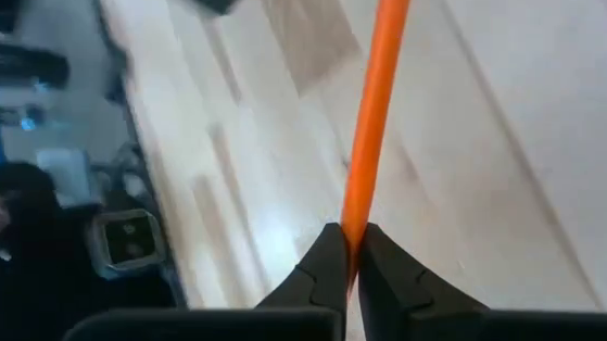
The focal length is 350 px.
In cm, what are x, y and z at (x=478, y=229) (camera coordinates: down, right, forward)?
(2.5, 7.3, 14.4)

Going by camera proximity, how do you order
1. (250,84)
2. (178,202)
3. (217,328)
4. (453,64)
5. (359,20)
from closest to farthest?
(217,328) < (453,64) < (359,20) < (250,84) < (178,202)

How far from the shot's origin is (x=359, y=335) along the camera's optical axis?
0.613ft

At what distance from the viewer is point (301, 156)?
205 millimetres

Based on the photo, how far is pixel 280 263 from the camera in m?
0.22

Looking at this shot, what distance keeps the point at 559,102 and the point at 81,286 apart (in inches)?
13.20

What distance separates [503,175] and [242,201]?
0.533 ft

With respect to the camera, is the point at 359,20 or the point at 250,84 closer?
the point at 359,20

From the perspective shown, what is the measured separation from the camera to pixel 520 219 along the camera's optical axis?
0.13m

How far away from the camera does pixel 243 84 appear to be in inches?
9.22

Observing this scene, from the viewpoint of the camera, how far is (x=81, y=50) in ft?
1.33

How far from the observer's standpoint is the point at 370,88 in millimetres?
86

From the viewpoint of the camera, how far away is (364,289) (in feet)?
0.27

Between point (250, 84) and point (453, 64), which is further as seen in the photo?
point (250, 84)

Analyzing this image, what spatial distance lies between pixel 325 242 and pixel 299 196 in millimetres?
122

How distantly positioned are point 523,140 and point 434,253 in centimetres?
6.1

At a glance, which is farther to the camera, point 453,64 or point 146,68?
point 146,68

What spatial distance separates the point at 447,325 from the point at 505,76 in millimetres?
123

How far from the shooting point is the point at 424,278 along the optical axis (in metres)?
0.07

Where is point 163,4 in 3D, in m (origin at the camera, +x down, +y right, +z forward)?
(-0.135, -0.114, 0.292)

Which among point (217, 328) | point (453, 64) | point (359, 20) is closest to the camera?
point (217, 328)

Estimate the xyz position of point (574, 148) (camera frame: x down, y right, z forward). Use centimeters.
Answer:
(-0.8, 9.7, 12.1)

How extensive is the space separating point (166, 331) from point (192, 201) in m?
0.26
